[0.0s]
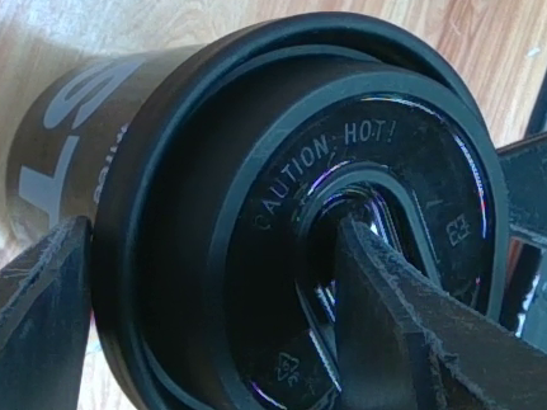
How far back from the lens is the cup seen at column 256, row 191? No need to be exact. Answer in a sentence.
The depth of the cup seen at column 256, row 191 is 13 centimetres.
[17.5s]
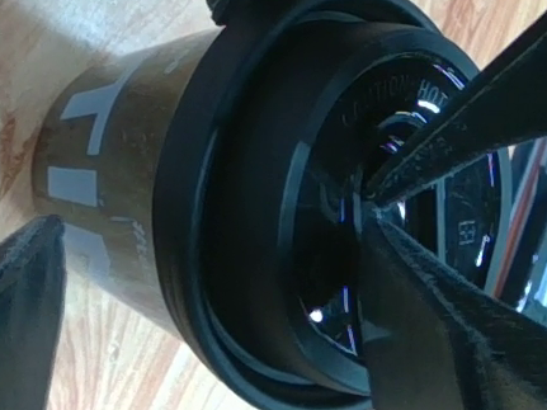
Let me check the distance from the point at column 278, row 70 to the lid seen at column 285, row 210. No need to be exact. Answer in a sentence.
From the point at column 278, row 70 to the lid seen at column 285, row 210 it is 3 centimetres.
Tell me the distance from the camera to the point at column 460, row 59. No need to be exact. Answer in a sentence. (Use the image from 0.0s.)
The depth of the point at column 460, row 59 is 32 centimetres.
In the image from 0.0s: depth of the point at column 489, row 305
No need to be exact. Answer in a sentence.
The point at column 489, row 305 appears at a camera distance of 17 centimetres.
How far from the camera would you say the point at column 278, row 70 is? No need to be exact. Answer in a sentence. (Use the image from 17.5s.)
The depth of the point at column 278, row 70 is 15 centimetres.
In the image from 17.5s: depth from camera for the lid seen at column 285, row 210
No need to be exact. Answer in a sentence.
The z-distance from the camera to the lid seen at column 285, row 210 is 14 centimetres.
